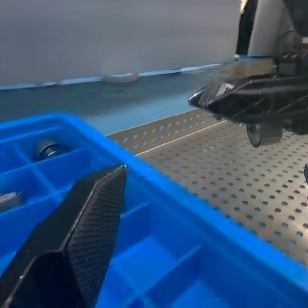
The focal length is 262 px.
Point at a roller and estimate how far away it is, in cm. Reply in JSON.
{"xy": [265, 132], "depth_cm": 20.7}
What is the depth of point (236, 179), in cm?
30.9
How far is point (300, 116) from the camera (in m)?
0.178
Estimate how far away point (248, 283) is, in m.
0.147
